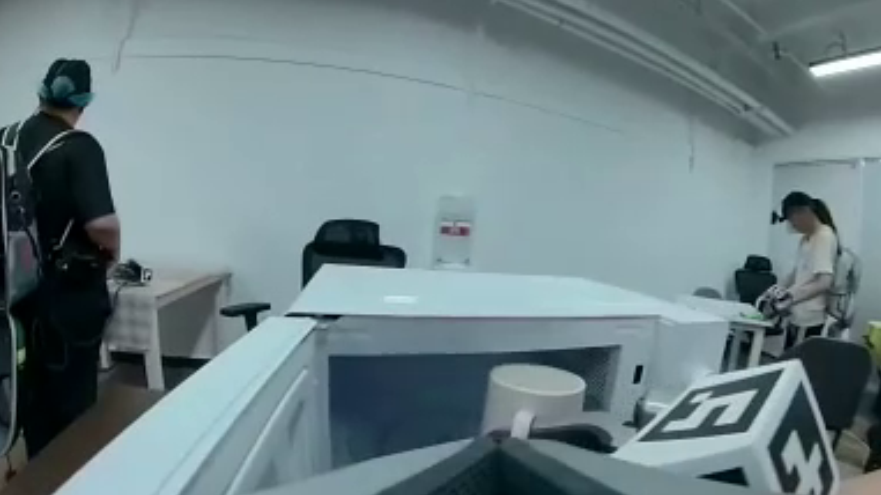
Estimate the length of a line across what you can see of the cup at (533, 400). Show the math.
Real size ≈ 7.5 cm
Opposite edges: (486, 395), (580, 405)
Size in the image = √((580 − 486)² + (405 − 395)²) = 95 px
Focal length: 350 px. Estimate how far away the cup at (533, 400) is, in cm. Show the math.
Depth = focal length × real size / size in the image = 350 × 7.5 / 95 = 27.6 cm
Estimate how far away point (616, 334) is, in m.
0.342
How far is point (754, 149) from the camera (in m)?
3.643
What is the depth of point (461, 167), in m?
2.437
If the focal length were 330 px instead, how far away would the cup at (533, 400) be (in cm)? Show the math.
Depth = focal length × real size / size in the image = 330 × 7.5 / 95 = 26.1 cm
